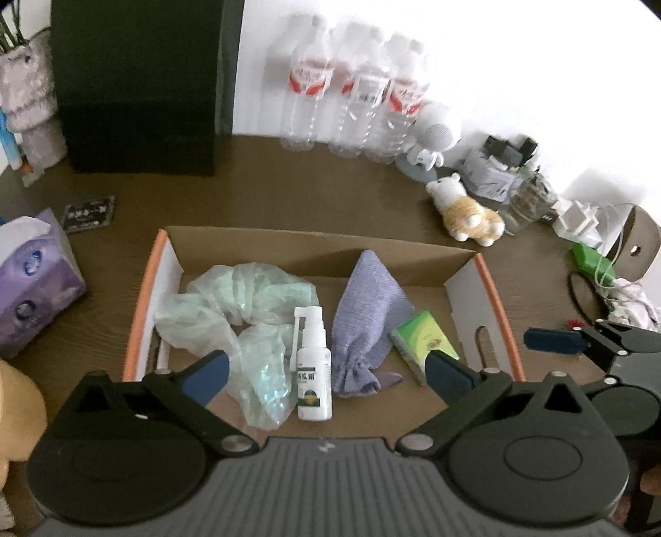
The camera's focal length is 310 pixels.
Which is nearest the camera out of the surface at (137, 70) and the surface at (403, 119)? The surface at (137, 70).
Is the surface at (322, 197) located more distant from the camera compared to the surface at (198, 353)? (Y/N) Y.
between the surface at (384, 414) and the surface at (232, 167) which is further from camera The surface at (232, 167).
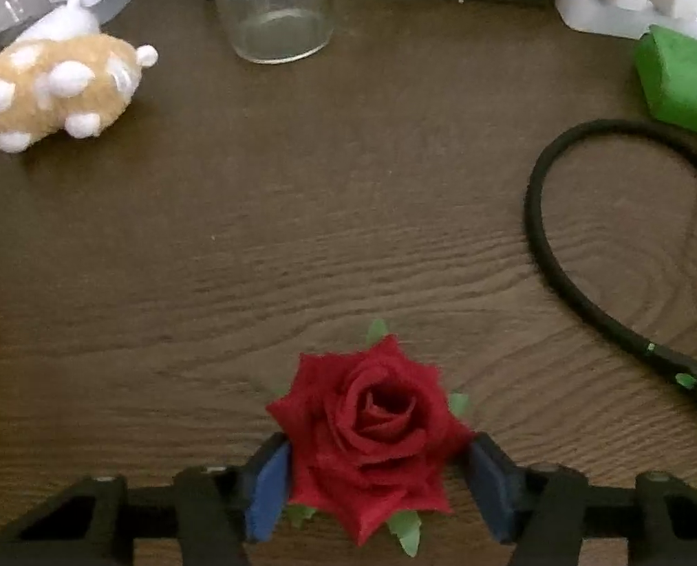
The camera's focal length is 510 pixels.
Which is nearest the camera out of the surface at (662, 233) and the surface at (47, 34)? The surface at (662, 233).
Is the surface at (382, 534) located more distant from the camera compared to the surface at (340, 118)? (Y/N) N.
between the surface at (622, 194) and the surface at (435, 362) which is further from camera The surface at (622, 194).
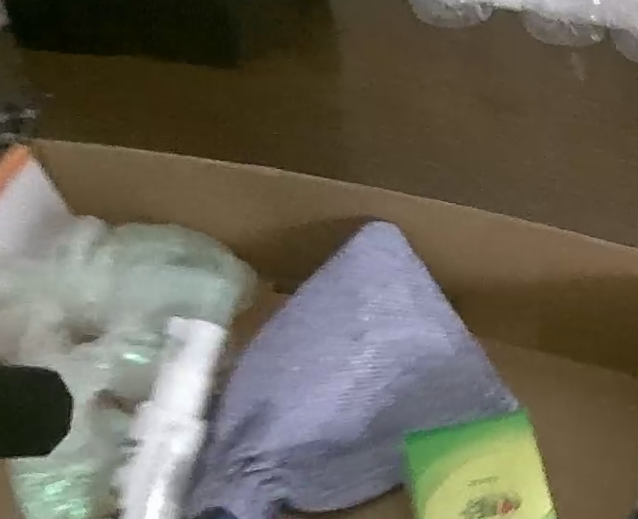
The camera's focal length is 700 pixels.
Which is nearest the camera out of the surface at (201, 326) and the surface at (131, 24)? The surface at (201, 326).
